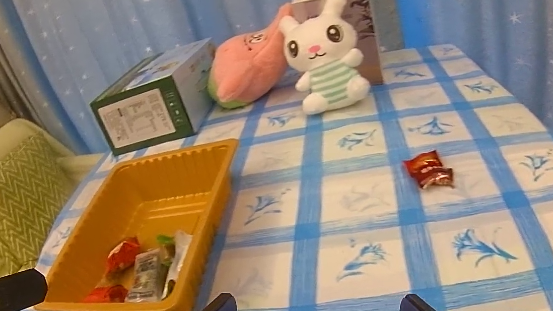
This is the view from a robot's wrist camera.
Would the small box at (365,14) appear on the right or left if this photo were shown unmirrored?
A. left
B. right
B
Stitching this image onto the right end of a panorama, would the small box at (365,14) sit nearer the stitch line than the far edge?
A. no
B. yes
A
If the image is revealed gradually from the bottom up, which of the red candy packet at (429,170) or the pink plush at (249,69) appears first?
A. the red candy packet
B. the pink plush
A
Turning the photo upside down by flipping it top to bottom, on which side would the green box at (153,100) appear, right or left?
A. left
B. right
A
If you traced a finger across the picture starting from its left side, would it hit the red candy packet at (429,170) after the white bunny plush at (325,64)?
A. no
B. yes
B
